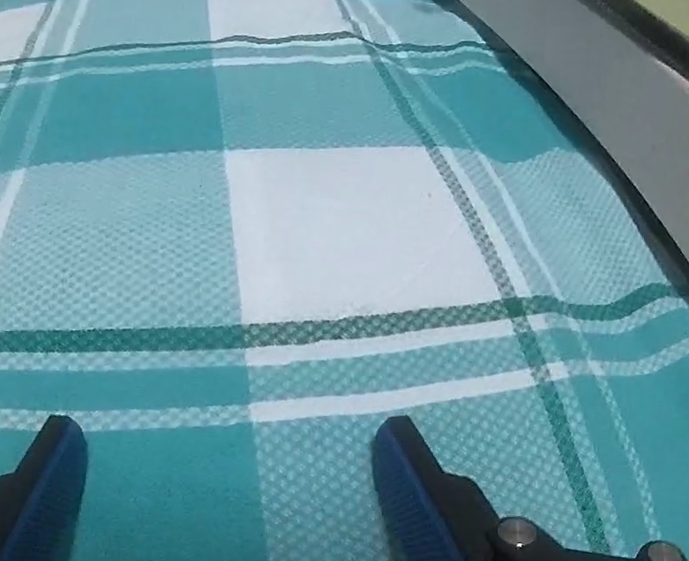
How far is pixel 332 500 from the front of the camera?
0.369ft

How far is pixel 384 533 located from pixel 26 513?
73 mm

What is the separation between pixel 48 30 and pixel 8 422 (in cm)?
23.4

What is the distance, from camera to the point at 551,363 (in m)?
0.15

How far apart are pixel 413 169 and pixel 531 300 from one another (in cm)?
6.6

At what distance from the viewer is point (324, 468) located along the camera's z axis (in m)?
0.12

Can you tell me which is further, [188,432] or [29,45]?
[29,45]

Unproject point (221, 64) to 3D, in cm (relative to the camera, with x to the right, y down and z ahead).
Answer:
(-5.3, -9.9, 22.9)

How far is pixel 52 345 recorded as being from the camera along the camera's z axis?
0.12 metres

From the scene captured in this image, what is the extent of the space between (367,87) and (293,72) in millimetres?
34

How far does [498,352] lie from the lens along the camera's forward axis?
14.5 centimetres

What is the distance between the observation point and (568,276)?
0.561 ft

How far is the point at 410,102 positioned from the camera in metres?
0.23

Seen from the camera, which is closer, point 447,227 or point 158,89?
point 447,227

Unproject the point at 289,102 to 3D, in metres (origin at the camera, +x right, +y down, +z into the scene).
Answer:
(-0.020, -0.072, 0.212)

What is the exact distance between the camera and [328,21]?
275 mm

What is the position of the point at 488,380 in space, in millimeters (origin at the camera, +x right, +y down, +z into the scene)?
(39, 26, 139)

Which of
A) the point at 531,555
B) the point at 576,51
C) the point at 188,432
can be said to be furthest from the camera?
the point at 576,51

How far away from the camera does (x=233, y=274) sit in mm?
150

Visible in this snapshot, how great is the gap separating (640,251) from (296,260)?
13.0 centimetres

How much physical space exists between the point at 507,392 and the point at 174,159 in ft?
0.43

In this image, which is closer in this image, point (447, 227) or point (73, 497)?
point (73, 497)

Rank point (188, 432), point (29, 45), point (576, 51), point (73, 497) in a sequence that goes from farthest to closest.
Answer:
point (29, 45) > point (576, 51) > point (188, 432) > point (73, 497)
